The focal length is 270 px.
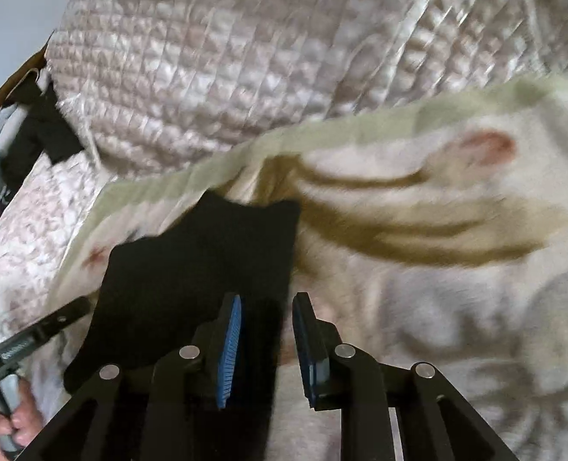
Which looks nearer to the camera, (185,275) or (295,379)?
(295,379)

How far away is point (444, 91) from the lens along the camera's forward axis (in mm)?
241

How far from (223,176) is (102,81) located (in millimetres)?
313

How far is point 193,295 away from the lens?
16.6 centimetres

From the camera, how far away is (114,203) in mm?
406

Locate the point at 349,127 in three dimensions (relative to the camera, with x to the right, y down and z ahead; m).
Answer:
(0.072, -0.111, 0.268)

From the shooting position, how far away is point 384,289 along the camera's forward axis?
14.4 cm

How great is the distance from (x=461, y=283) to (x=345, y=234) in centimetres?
8.7

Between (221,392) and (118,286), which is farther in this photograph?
(118,286)

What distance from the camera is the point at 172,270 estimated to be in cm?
18.7

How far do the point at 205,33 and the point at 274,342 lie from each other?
375 mm

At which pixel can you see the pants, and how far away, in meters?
(197, 289), 0.168 meters

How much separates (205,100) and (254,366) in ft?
1.13

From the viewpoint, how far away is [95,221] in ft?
1.27

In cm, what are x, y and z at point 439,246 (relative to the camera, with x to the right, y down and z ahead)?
(9.7, 0.9, 14.5)

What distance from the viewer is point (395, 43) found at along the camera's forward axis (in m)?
0.23

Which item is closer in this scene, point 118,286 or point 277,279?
point 277,279

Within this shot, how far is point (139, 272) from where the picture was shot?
7.95 inches

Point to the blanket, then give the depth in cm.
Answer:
[439,289], 12.7 cm
